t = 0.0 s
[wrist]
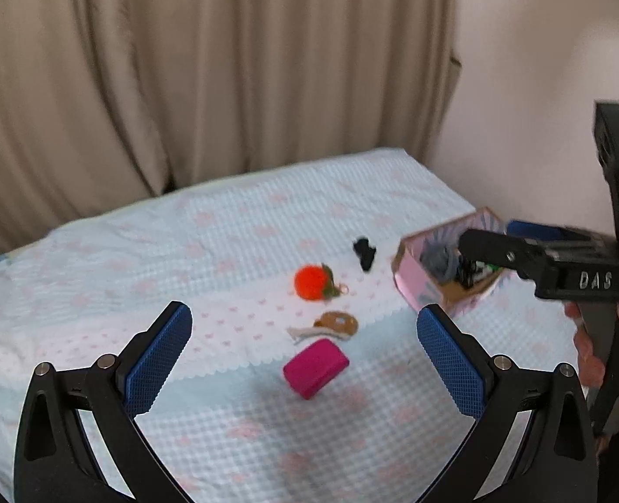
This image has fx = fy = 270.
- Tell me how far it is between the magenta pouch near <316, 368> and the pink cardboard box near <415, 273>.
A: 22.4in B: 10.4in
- B: 10.4in
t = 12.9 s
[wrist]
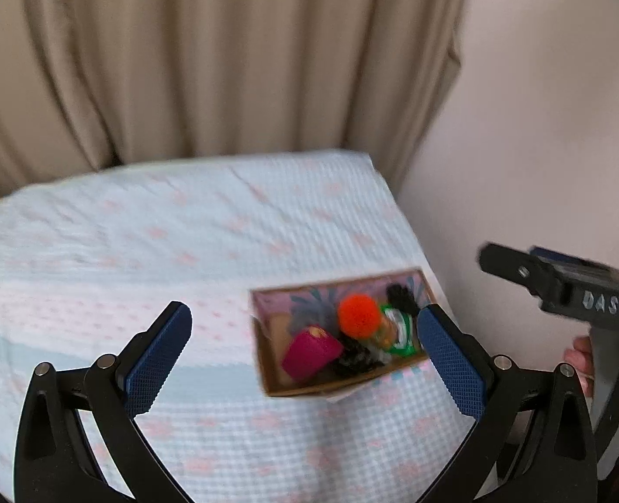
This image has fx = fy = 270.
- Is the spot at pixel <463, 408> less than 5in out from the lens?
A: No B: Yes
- B: Yes
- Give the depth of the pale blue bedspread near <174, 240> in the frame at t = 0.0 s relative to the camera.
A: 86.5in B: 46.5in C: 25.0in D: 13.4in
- C: 25.0in
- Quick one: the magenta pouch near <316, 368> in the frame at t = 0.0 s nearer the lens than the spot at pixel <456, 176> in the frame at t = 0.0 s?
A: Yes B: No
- A: Yes
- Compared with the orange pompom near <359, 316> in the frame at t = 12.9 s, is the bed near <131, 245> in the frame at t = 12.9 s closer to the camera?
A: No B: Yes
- A: No
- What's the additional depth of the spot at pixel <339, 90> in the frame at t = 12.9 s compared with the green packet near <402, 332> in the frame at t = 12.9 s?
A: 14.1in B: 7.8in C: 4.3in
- B: 7.8in
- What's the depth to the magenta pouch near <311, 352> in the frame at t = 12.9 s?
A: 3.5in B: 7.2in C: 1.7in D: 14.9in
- D: 14.9in
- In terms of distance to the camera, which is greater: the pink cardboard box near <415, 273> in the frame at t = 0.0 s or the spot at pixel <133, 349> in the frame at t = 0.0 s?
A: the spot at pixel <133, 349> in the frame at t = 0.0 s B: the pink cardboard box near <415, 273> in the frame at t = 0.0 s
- B: the pink cardboard box near <415, 273> in the frame at t = 0.0 s
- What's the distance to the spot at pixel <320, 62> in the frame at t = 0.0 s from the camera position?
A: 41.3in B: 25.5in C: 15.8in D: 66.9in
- B: 25.5in
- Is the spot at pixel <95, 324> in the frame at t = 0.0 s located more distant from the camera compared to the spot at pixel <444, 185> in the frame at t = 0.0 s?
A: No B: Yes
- A: No
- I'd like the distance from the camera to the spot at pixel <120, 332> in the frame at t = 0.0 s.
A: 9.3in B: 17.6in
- B: 17.6in
